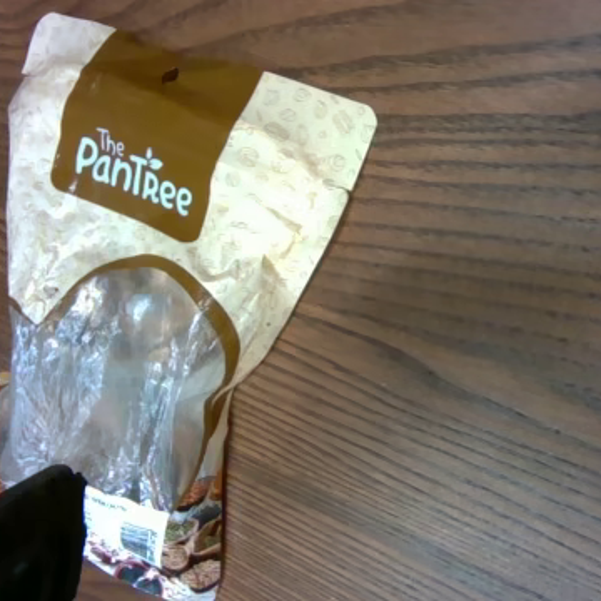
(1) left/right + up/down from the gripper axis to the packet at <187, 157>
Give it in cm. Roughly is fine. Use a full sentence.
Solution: Aligning the claw with the packet at <187, 157> in the tool frame takes 6cm to the left and 4cm up.
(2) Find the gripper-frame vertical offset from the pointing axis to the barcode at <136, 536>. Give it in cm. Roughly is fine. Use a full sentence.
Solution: The up/down move of the end effector in its own frame that lines it up with the barcode at <136, 536> is 10cm down.
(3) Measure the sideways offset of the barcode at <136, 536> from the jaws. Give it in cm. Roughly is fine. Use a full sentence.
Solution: The side offset from the fingertips to the barcode at <136, 536> works out to 9cm to the left.
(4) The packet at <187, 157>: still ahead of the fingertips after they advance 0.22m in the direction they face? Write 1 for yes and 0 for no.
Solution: 0
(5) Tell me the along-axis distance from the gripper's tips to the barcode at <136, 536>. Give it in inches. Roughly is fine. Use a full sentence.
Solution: Measured along the approach axis, the fingertips are short of the barcode at <136, 536> by 3in.
